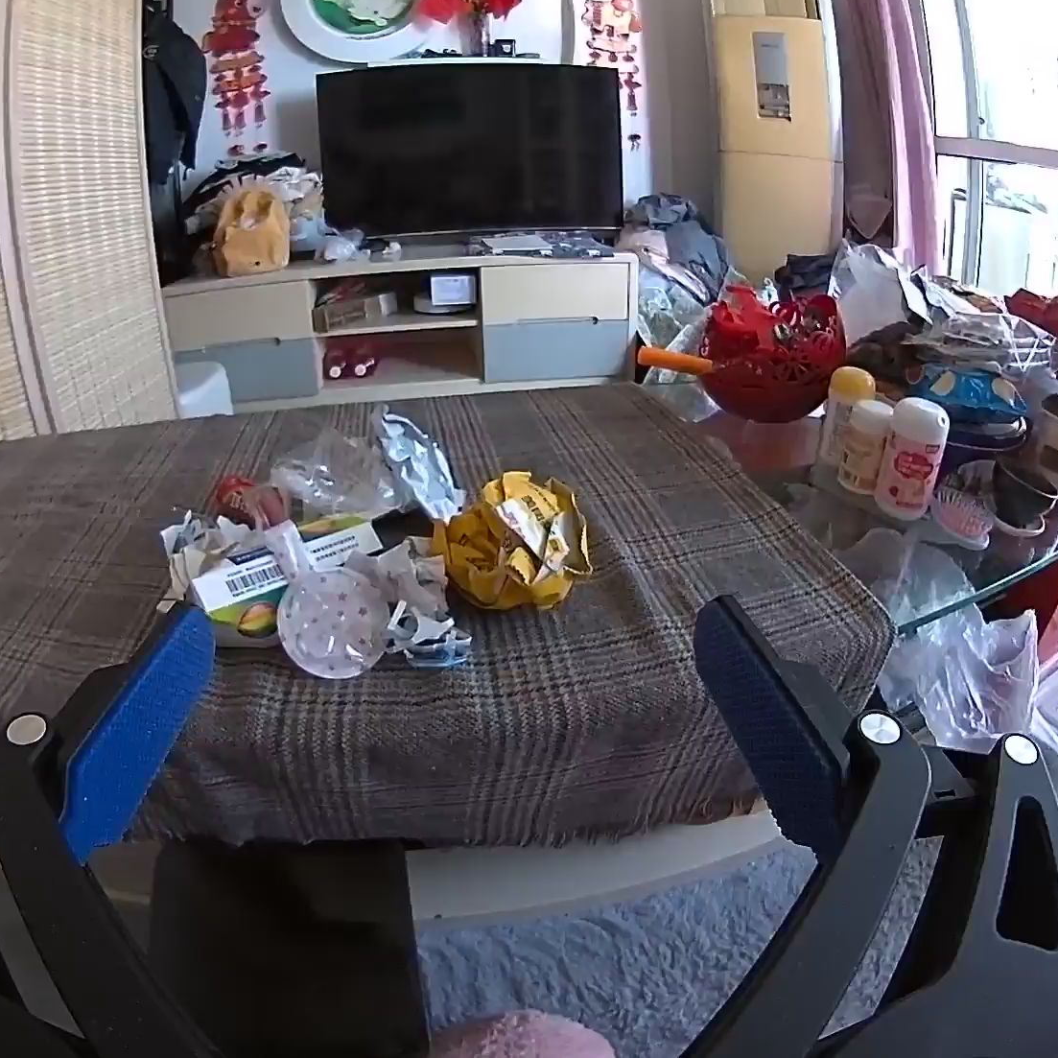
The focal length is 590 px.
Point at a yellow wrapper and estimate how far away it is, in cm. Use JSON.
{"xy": [517, 549], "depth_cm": 33.5}
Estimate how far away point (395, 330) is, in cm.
175.9
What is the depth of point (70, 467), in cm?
62.5
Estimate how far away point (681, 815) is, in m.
0.357
